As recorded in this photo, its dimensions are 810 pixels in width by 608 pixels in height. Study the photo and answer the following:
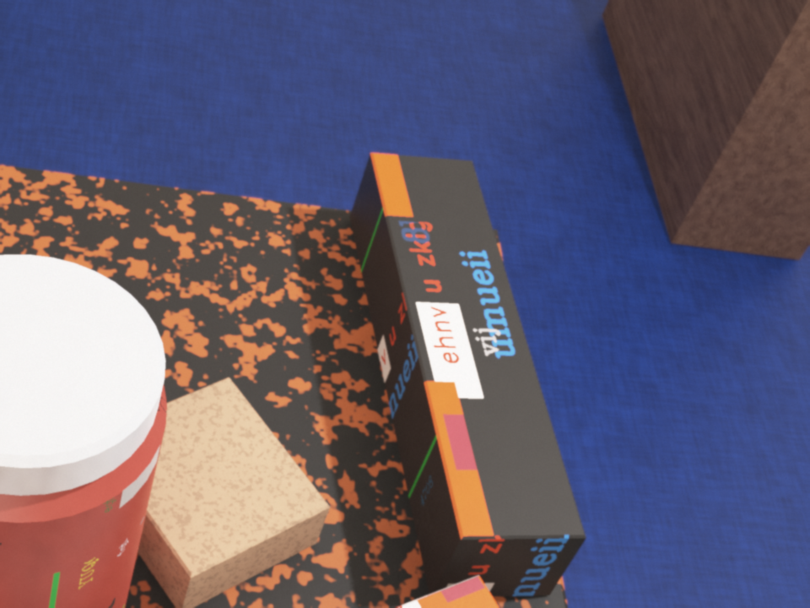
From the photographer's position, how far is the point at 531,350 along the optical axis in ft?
5.206

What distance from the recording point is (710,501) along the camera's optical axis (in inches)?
59.15

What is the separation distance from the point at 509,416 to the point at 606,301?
1.212 metres

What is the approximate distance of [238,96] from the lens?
1754 millimetres

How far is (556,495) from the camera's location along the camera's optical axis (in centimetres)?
46.3

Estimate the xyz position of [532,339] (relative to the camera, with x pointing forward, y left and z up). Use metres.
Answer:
(1.598, -0.148, -0.042)

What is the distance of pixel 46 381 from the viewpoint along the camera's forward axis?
0.327m

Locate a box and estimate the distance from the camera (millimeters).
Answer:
[224, 498], 445 millimeters

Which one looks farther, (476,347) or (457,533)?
(476,347)

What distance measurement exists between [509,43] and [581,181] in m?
0.288

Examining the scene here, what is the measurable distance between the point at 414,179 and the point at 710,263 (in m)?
1.282

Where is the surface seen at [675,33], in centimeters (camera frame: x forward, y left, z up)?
(183.5, -36.0, 36.0)

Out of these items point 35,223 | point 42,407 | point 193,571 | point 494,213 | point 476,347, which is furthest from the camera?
point 494,213

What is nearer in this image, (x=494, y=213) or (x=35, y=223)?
(x=35, y=223)

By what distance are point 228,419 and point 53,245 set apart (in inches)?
4.59

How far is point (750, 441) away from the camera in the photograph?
5.183 ft

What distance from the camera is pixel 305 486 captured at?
0.457 m

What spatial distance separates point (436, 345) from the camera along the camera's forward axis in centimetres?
49.5
